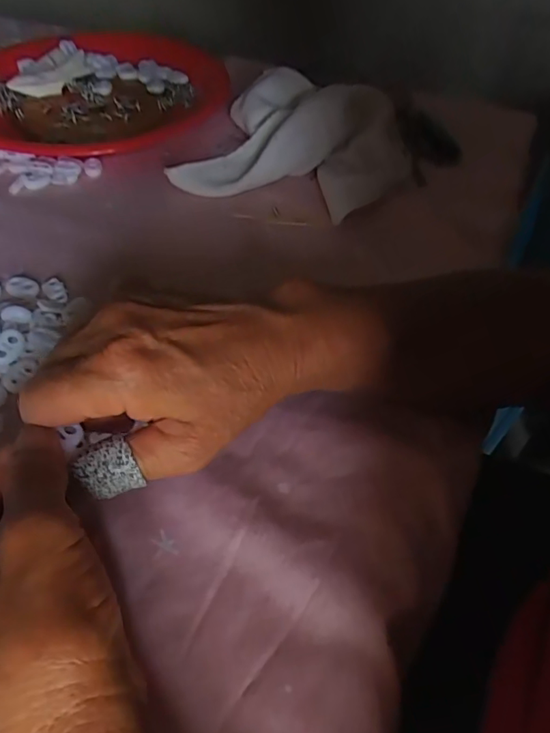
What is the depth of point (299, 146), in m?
0.40
